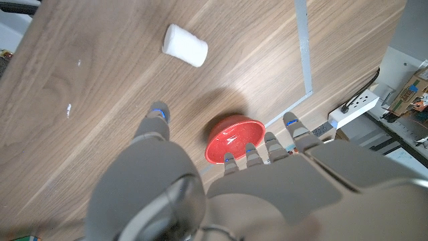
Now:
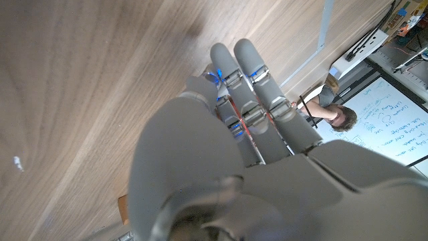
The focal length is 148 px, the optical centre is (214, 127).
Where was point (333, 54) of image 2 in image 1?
[327, 103]
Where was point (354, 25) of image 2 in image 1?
[341, 81]
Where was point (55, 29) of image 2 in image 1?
[121, 33]
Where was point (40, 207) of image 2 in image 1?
[61, 159]
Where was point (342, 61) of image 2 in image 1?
[338, 112]
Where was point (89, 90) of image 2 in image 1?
[126, 72]
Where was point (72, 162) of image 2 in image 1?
[97, 124]
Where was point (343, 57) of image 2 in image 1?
[339, 109]
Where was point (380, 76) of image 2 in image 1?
[401, 147]
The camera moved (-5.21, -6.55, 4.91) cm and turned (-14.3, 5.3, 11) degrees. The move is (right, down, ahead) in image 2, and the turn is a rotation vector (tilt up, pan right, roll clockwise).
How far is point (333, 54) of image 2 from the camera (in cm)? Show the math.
Same point in image 1: (327, 103)
Lens distortion: small, but non-square pixels can throw off triangulation
Depth ≈ 44.8 cm
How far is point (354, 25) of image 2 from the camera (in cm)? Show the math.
Same point in image 1: (341, 81)
Lens distortion: small, but non-square pixels can throw off triangulation
Depth ≈ 36.4 cm
